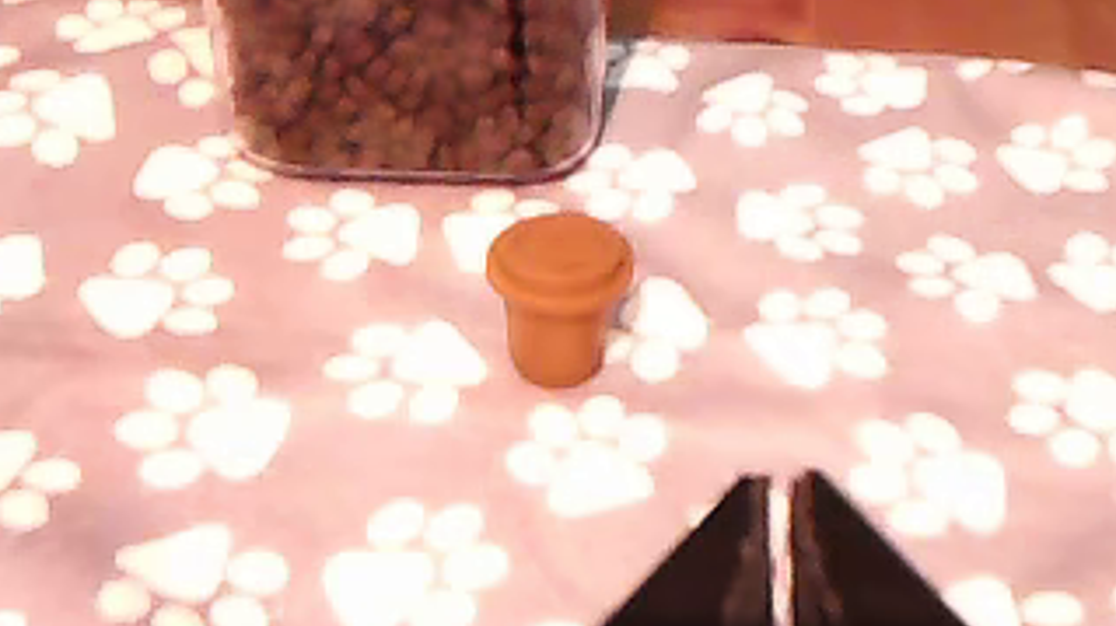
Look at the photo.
1. Tell me the actual length of the little copper-brown coffee pod at (x=558, y=267).
Physically, the little copper-brown coffee pod at (x=558, y=267) is about 3.6 centimetres in length.
2. What width must the gripper clear to close on the little copper-brown coffee pod at (x=558, y=267)?
The span of the little copper-brown coffee pod at (x=558, y=267) from edge to edge is 2.3 centimetres.
3. How far off is the little copper-brown coffee pod at (x=558, y=267) from whoever took this picture?
The little copper-brown coffee pod at (x=558, y=267) appears at a camera distance of 32.4 centimetres.
